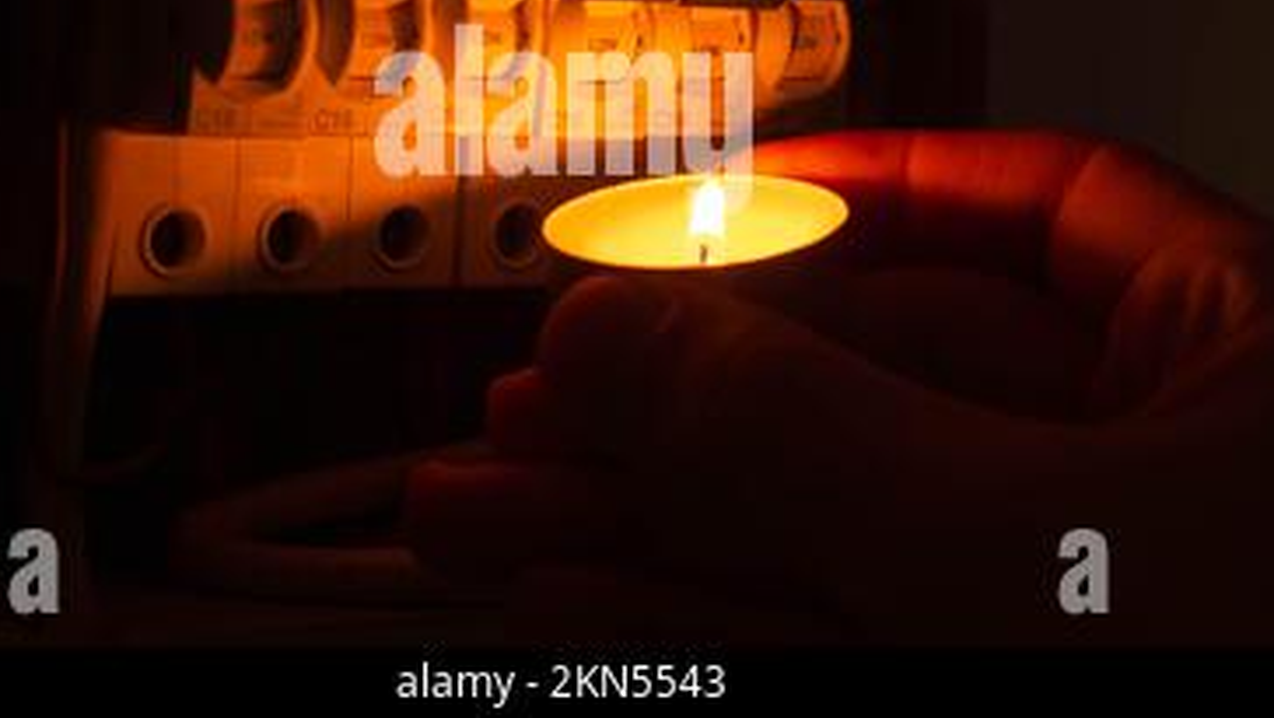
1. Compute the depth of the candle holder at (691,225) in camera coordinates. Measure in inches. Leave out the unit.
15.4
